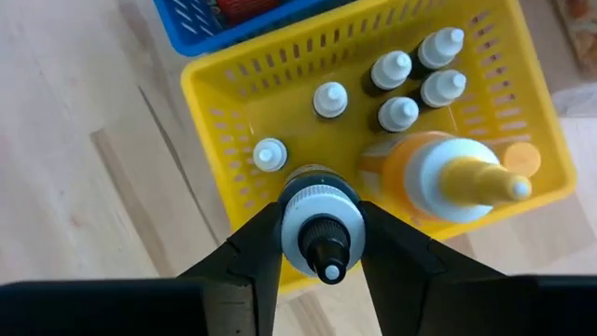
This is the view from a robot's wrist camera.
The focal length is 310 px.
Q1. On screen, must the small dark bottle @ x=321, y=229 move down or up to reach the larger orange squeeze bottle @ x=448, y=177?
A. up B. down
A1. A

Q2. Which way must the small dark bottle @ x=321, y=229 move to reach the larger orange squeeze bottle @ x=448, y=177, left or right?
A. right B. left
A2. A

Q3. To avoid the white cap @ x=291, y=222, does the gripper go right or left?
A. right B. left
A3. A

